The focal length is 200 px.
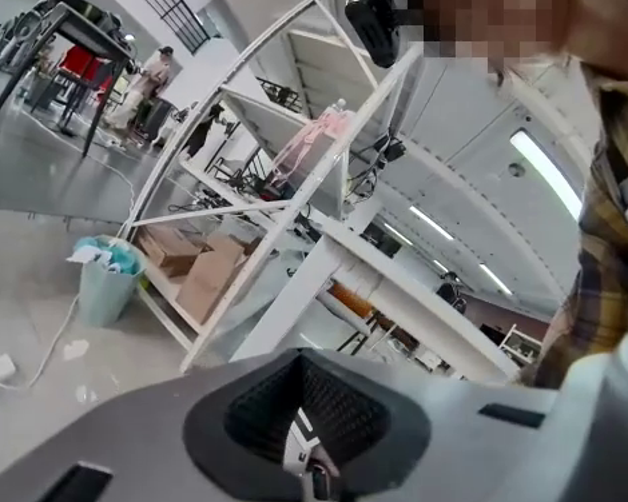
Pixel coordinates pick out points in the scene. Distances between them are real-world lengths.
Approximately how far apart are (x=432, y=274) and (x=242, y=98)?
5574 mm

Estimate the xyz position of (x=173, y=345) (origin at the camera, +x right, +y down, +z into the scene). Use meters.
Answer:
(-0.589, 0.407, 0.689)

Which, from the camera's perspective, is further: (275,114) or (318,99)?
(318,99)

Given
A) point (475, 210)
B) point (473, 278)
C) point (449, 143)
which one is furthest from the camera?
point (473, 278)

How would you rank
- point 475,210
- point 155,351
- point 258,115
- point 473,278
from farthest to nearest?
1. point 473,278
2. point 475,210
3. point 258,115
4. point 155,351

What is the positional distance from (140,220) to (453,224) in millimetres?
5216

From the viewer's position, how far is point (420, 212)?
407.3cm

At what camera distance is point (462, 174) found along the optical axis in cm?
268.3

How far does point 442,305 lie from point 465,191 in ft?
11.580

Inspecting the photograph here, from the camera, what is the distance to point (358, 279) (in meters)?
0.321

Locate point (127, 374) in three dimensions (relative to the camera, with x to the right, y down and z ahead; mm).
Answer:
(-606, 420, 444)

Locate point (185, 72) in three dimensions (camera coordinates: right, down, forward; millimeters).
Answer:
(-3528, -5080, 3815)

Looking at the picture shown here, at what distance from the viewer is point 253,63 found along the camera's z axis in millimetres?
3831

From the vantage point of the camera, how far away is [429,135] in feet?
8.170

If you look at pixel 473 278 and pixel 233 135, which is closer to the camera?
pixel 233 135

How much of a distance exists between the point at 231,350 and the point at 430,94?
3130 mm

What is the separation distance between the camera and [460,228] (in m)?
4.027

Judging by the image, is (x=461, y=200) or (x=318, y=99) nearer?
(x=318, y=99)

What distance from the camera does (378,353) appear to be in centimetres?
247.2

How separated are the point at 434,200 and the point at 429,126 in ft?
6.482

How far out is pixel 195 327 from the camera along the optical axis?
25.32 inches

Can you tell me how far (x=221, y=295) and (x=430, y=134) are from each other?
3275 mm

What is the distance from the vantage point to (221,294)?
663 mm
